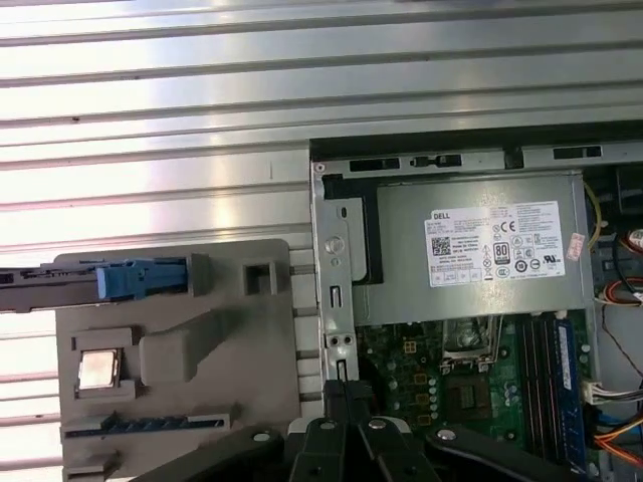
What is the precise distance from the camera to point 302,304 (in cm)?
37.6

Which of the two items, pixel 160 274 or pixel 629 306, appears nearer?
pixel 160 274

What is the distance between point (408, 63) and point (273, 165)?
16.6 centimetres

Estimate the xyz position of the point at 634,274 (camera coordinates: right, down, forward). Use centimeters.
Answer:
(27.0, 2.5, 33.7)

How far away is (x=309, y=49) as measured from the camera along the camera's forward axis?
1.271 feet

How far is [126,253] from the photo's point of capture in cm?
37.2

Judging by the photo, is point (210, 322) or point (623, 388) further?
point (623, 388)

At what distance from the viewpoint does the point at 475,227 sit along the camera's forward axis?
0.222 m

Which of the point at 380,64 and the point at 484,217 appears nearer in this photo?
the point at 484,217

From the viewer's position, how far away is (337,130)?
0.385 metres

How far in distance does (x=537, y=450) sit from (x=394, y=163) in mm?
310

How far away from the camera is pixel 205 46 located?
385mm

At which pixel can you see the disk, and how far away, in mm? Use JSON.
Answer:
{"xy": [112, 280], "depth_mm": 213}

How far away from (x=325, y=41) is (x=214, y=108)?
127 millimetres

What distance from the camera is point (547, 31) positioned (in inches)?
15.59

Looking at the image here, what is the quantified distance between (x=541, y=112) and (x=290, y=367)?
34.7 cm

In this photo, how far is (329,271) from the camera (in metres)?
0.206

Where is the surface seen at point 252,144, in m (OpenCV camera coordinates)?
(-0.064, -0.097, 0.382)
